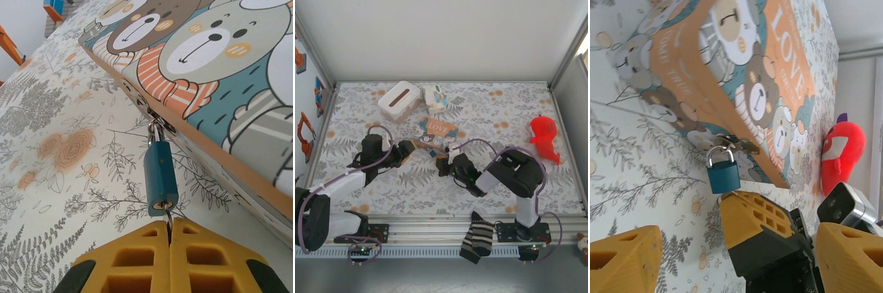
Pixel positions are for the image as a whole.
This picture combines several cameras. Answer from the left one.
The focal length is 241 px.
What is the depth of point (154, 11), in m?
0.12
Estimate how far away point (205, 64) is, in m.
0.07
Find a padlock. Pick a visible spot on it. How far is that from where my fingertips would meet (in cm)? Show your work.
Where the fingertips would meet: pixel (170, 233), depth ≈ 9.4 cm
Padlock: pixel (159, 174), depth ≈ 9.2 cm
Ahead = object depth - fingertip depth = 9.2 - 9.4 = -0.2 cm
Right of the fingertips ≈ -0.4 cm
Down from the fingertips ≈ -2.3 cm
Distance = sqrt(ahead^2 + right^2 + down^2) = sqrt((-0.2)^2 + (-0.4)^2 + (-2.3)^2) = 2.3 cm
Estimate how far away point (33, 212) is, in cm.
19.4
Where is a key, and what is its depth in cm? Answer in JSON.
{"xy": [168, 217], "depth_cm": 9.5}
